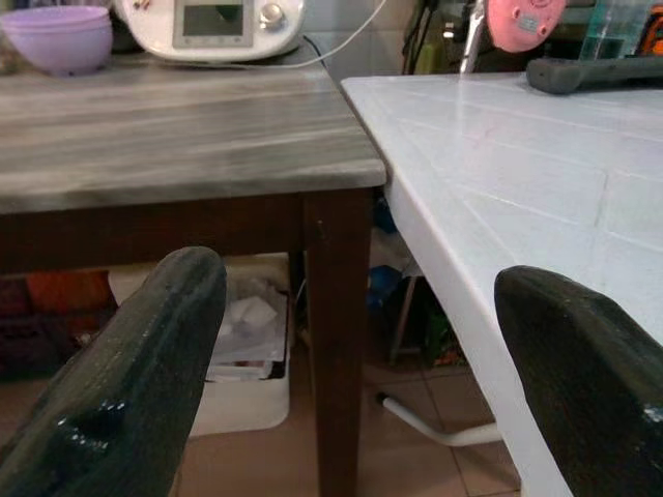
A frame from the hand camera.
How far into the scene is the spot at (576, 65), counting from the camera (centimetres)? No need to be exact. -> roughly 51 centimetres
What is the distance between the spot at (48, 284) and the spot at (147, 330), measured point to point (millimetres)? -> roughly 1054 millimetres
